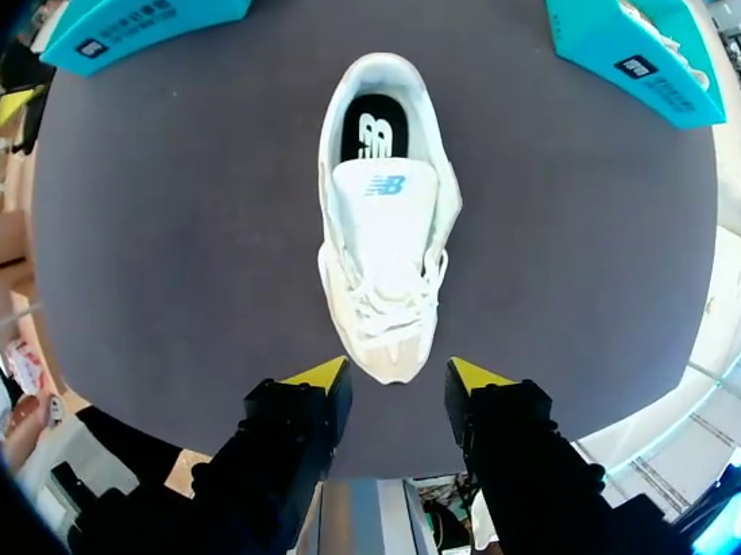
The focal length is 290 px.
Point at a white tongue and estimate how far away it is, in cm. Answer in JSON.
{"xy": [388, 196], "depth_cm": 18.5}
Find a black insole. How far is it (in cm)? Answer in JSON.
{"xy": [375, 119], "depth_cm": 22.5}
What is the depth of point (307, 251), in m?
0.279
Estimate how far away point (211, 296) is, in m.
0.273
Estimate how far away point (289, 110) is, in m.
0.252
